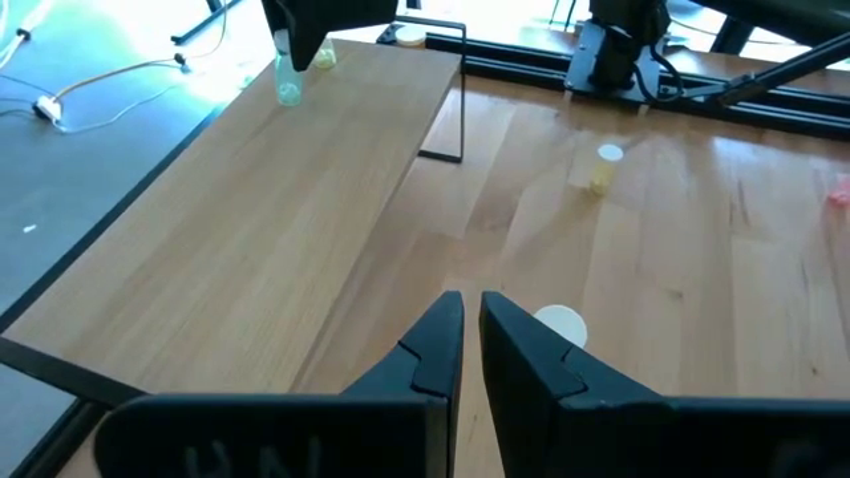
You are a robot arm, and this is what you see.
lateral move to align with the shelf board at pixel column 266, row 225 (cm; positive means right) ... -13.2
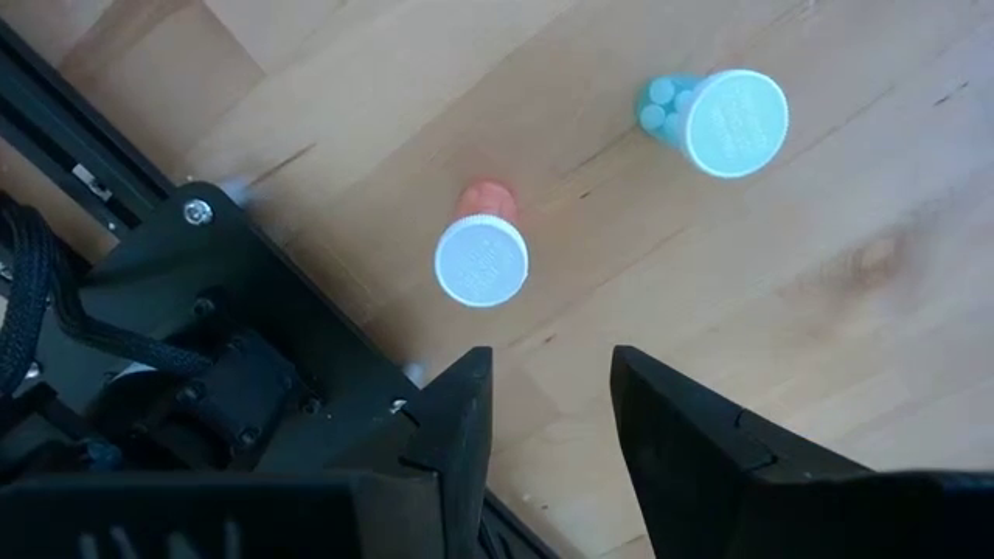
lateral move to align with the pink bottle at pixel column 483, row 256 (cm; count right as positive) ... -1.5
